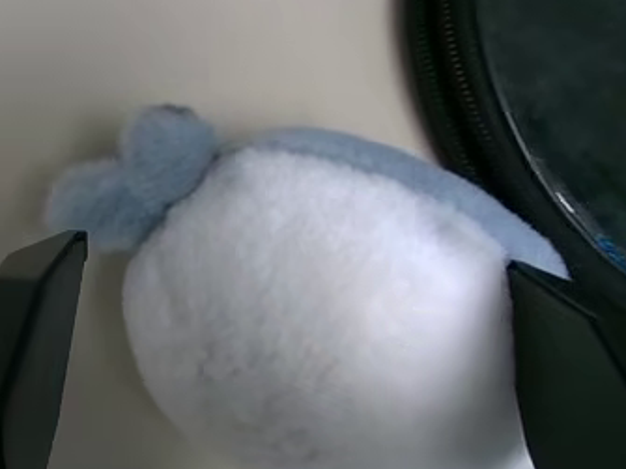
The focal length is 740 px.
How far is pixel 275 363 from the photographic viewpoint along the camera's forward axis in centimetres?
12.9

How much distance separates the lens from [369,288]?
122 millimetres

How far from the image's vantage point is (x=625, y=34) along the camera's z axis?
20.9 centimetres

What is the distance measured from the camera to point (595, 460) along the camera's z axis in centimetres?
9.8

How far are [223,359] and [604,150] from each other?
12.3cm

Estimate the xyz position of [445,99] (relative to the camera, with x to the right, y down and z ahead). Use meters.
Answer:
(0.034, -0.035, 0.195)

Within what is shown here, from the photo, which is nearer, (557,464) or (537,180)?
(557,464)

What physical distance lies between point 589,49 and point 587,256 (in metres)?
0.057

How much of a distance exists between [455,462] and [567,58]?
0.404ft

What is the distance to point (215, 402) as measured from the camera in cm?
13.0

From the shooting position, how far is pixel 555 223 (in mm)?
190

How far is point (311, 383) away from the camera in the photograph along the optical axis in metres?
0.125

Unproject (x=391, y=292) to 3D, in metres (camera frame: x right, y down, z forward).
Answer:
(0.012, 0.009, 0.122)

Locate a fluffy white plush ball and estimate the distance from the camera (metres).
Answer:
(318,333), 0.126 metres

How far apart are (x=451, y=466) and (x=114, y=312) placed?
0.097m

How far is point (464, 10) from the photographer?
19.3 centimetres

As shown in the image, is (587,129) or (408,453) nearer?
(408,453)
